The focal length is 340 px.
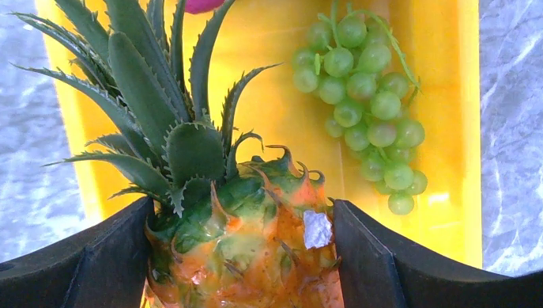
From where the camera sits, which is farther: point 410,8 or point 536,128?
point 536,128

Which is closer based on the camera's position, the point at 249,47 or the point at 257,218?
the point at 257,218

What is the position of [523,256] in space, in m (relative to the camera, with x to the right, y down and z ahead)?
(0.208, 0.085, 0.285)

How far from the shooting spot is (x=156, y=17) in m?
0.126

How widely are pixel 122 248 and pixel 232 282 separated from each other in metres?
0.037

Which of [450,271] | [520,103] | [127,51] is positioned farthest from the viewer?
[520,103]

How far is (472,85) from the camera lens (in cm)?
19.9

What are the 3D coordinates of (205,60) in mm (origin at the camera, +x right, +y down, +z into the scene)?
(-25, -35, 129)

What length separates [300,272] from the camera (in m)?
0.120

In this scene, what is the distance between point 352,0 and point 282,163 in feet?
0.510

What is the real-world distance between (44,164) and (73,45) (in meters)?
0.196

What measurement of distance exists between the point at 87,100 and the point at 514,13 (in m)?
0.300

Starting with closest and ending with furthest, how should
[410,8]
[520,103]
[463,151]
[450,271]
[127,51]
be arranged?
[450,271] < [127,51] < [463,151] < [410,8] < [520,103]

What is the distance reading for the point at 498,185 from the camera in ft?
0.902

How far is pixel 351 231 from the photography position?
115mm

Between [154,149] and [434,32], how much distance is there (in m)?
0.188

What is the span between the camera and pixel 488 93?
10.35 inches

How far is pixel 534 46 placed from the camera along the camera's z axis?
0.258 meters

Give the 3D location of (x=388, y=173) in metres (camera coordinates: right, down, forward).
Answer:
(0.079, 0.013, 0.233)

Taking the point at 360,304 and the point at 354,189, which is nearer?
the point at 360,304

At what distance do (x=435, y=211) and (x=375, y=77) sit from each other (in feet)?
0.340

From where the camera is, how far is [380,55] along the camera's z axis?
0.212 metres

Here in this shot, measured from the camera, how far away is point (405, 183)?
0.229m
